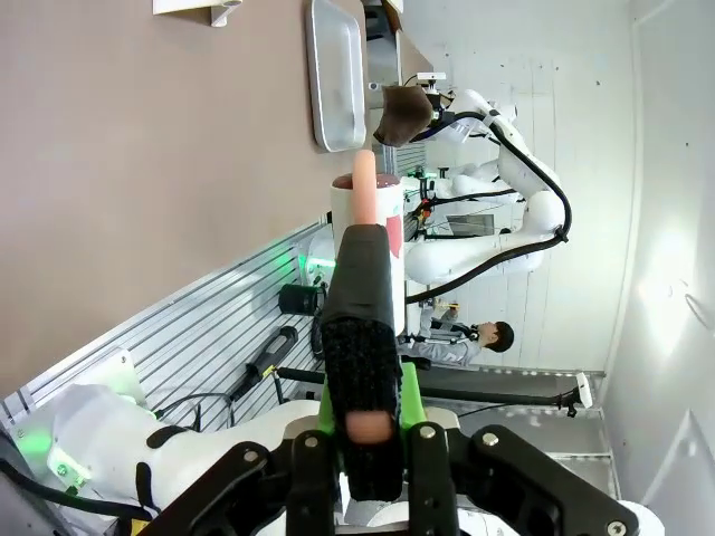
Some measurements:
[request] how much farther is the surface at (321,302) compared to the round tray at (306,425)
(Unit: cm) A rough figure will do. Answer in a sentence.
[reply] This image doesn't seem to have a round tray in it.
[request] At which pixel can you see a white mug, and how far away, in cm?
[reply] (371,212), 19 cm
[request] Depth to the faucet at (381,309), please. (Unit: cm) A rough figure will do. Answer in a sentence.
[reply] I don't see the faucet anywhere in the frame.
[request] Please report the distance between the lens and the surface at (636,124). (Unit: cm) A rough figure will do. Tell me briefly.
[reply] Depth: 282 cm.
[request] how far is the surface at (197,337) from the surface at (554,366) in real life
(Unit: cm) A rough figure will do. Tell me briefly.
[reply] Looks like 418 cm.
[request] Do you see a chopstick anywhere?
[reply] no
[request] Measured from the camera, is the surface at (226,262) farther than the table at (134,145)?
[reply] yes
